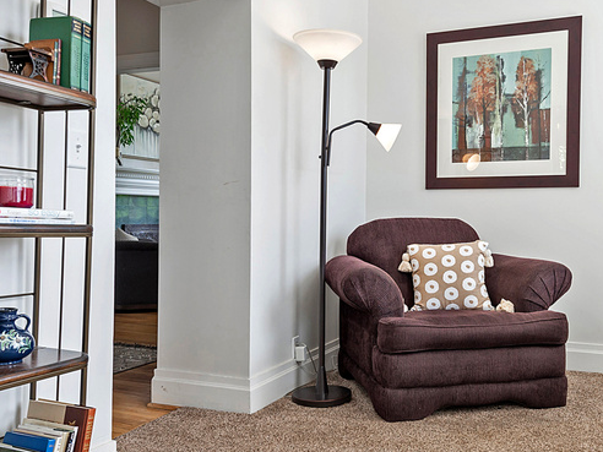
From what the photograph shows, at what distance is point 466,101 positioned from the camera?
12.4 ft

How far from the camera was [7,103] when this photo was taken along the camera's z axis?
1797 mm

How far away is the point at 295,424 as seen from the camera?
2.68 m

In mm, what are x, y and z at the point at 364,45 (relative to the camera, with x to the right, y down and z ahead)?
(421, -1167, 4085)

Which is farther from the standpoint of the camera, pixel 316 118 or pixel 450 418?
pixel 316 118

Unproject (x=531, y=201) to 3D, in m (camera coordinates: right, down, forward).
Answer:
(1.37, -0.15, 3.63)

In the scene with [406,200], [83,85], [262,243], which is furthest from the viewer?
[406,200]

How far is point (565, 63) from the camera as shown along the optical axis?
352 cm

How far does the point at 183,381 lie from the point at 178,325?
263 mm

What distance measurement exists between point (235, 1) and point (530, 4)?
1.81 metres

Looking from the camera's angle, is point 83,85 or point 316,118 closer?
point 83,85

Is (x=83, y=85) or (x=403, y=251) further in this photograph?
(x=403, y=251)

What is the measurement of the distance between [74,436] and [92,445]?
43 cm

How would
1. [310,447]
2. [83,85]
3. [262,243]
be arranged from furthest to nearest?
1. [262,243]
2. [310,447]
3. [83,85]

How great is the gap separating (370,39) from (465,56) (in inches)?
25.8

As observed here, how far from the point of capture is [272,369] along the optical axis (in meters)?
3.09

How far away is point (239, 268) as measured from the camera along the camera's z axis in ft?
9.62

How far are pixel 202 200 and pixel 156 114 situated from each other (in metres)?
3.45

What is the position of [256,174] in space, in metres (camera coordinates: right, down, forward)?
(-0.19, -0.23, 2.94)

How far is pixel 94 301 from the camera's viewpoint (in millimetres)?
2083

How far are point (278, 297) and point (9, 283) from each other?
4.95 ft

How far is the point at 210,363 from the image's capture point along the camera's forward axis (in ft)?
9.87

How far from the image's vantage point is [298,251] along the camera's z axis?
3367 millimetres
